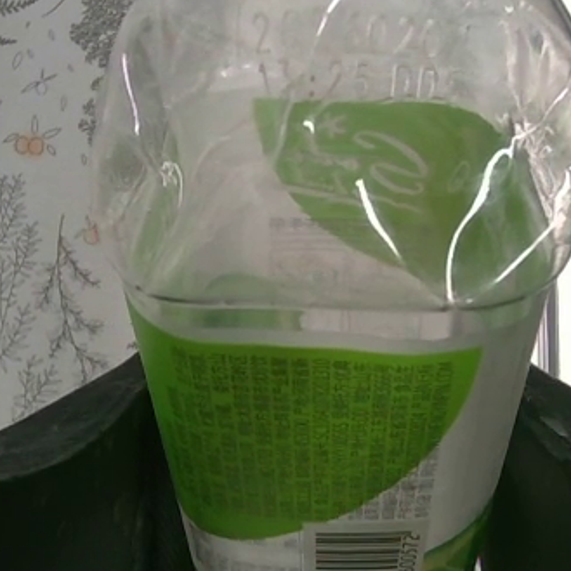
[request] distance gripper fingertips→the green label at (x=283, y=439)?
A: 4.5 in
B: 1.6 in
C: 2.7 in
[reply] C
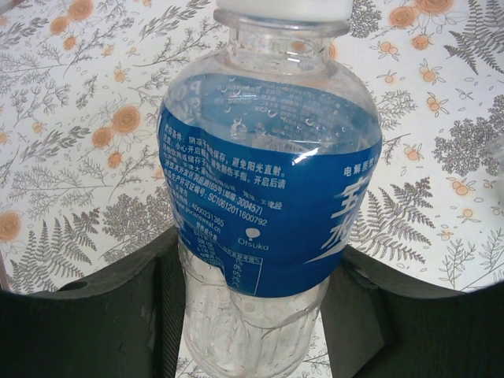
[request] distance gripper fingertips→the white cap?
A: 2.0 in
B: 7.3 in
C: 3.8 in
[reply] C
